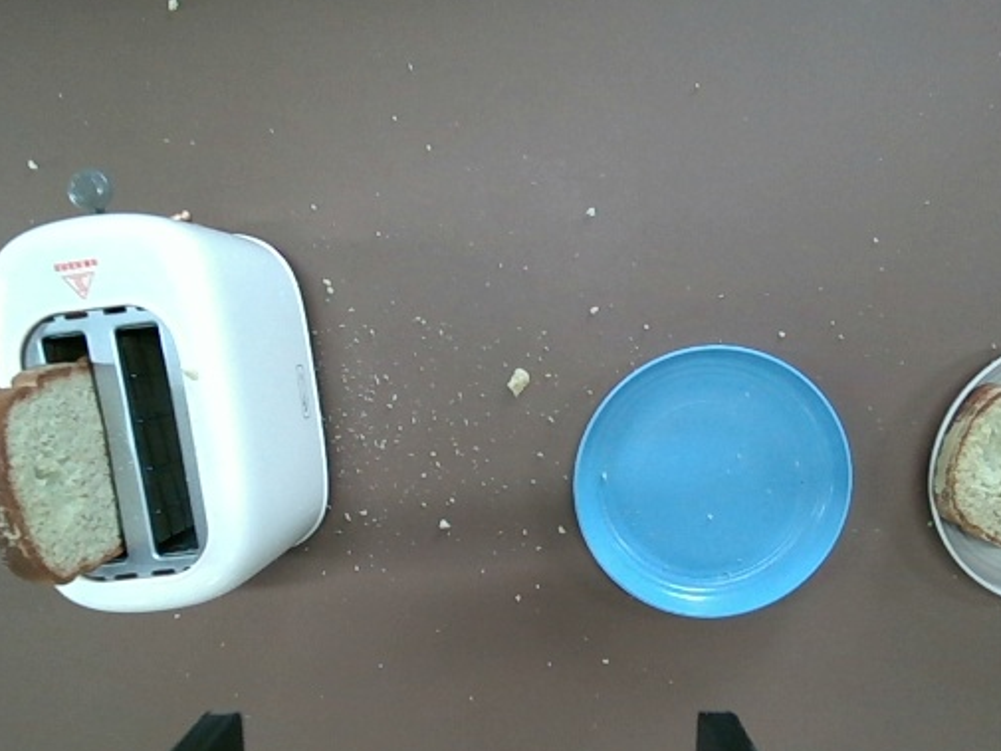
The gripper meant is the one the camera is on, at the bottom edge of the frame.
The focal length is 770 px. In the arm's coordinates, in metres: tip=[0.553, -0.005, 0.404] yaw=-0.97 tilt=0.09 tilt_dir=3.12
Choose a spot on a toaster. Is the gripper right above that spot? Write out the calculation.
Toaster: at (183, 312)
Going straight down, the gripper lands at: (538, 432)
Error right in the image ≈ -0.182 m
Error up in the image ≈ 0.092 m
Image right, in the arm's axes = (cos(yaw), sin(yaw)) = (cos(-0.97), sin(-0.97)) = (0.565, -0.825)
Image up, in the arm's axes = (-sin(yaw), cos(yaw)) = (0.825, 0.565)
Move = error right × image right + error up × image up = -0.182 × (0.565, -0.825) + 0.092 × (0.825, 0.565) = (-0.027, 0.202) m
New position = tip + move = (0.553, -0.005) + (-0.027, 0.202) = (0.526, 0.197) m
Distance to move = √((-0.027)² + 0.202²) = 0.204 m
Lined up (within 0.02 m)? 0.204 ≥ 0.02, so no
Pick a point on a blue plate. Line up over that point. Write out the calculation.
Blue plate: at (710, 478)
Going straight down, the gripper lands at: (538, 432)
Error right in the image ≈ 0.127 m
Error up in the image ≈ -0.035 m
Image right, in the arm's axes = (cos(yaw), sin(yaw)) = (cos(-0.97), sin(-0.97)) = (0.565, -0.825)
Image up, in the arm's axes = (-sin(yaw), cos(yaw)) = (0.825, 0.565)
Move = error right × image right + error up × image up = 0.127 × (0.565, -0.825) + (-0.035) × (0.825, 0.565) = (0.043, -0.125) m
New position = tip + move = (0.553, -0.005) + (0.043, -0.125) = (0.596, -0.130) m
Distance to move = √(0.043² + (-0.125)²) = 0.132 m
Lined up already (within 0.02 m)? 0.132 ≥ 0.02, so no
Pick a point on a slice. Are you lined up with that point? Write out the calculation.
Slice: at (42, 484)
Going straight down, the gripper lands at: (538, 432)
Error right in the image ≈ -0.233 m
Error up in the image ≈ 0.010 m (measured parallel to the ground, though from here the point appears below the landing spot)
Image right, in the arm's axes = (cos(yaw), sin(yaw)) = (cos(-0.97), sin(-0.97)) = (0.565, -0.825)
Image up, in the arm's axes = (-sin(yaw), cos(yaw)) = (0.825, 0.565)
Move = error right × image right + error up × image up = -0.233 × (0.565, -0.825) + 0.010 × (0.825, 0.565) = (-0.123, 0.198) m
New position = tip + move = (0.553, -0.005) + (-0.123, 0.198) = (0.430, 0.193) m
Distance to move = √((-0.123)² + 0.198²) = 0.233 m
Lined up (within 0.02 m)? 0.233 ≥ 0.02, so no
